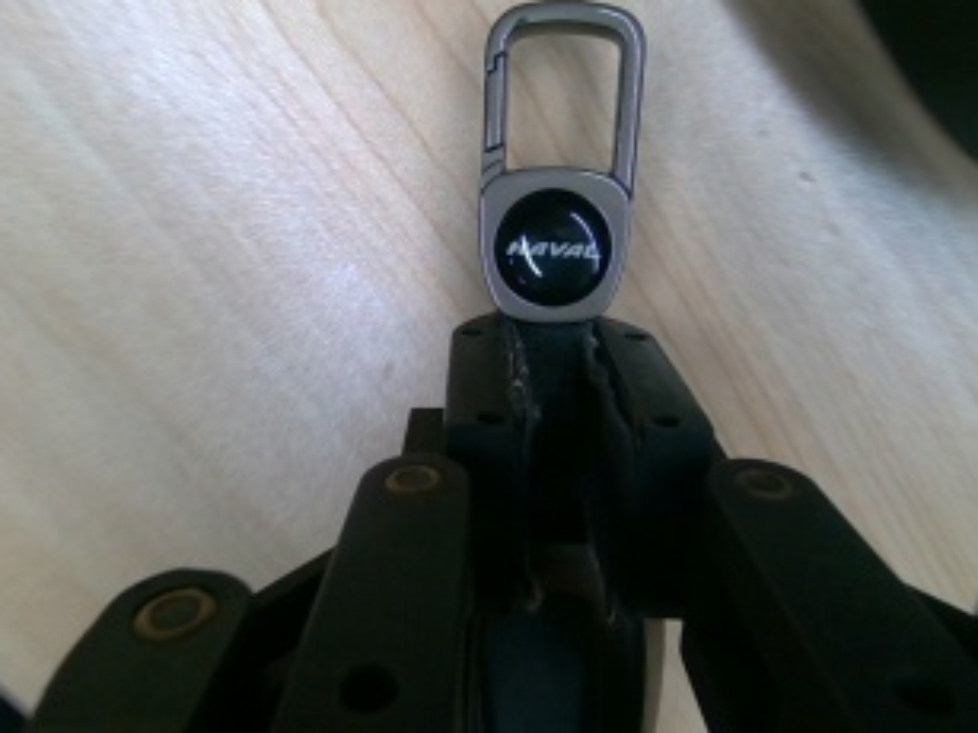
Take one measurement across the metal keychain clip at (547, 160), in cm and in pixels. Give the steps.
Physical size ≈ 1.7 cm
Edge pixels: (484, 158), (631, 164)
Apparent size = √((631 - 484)² + (164 - 158)²) = 147 px
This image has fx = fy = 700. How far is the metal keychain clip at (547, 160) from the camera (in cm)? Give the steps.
Depth = focal length × physical size / apparent size = 700 × 1.7 / 147 = 8.1 cm
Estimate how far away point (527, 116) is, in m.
0.105
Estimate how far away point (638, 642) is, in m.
0.084
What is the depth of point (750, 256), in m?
0.110
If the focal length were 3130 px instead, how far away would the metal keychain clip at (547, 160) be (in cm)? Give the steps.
Depth = focal length × physical size / apparent size = 3130 × 1.7 / 147 = 36.2 cm
